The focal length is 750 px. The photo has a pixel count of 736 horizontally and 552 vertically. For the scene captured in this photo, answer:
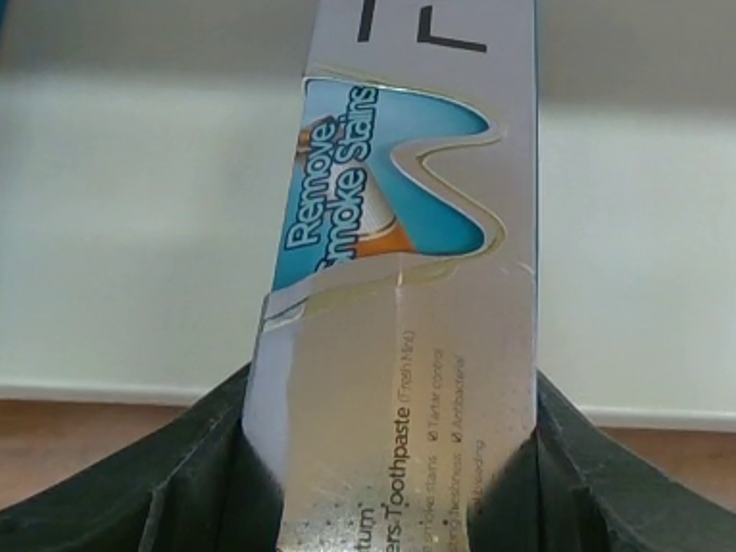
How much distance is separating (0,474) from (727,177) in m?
0.214

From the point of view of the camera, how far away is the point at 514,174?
12.7 cm

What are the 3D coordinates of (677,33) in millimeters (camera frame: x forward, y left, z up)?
(211, -91, 71)

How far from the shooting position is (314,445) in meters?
0.104

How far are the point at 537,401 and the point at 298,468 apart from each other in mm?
37

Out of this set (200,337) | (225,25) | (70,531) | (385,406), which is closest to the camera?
(70,531)

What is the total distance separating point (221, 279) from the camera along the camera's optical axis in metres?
0.197

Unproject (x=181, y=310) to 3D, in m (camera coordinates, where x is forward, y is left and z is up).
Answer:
(0.195, 0.047, -0.009)

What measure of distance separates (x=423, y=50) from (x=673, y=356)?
0.333 feet

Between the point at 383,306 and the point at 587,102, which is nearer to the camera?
the point at 383,306

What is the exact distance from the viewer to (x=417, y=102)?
0.443 feet

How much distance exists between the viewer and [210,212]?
20.3cm

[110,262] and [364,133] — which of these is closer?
[364,133]

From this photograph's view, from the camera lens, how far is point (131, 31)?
0.724 ft

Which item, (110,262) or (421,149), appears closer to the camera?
(421,149)

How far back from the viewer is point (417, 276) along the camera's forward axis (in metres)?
0.117

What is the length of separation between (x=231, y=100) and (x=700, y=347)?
142 mm

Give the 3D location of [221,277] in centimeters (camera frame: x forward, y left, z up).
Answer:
(19.7, 3.7, 0.0)

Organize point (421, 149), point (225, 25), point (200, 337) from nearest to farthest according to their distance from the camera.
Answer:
1. point (421, 149)
2. point (200, 337)
3. point (225, 25)

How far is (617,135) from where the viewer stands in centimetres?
20.3

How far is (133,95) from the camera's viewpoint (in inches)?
8.44

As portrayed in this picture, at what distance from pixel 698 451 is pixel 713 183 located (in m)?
0.075

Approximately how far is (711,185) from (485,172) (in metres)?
0.102
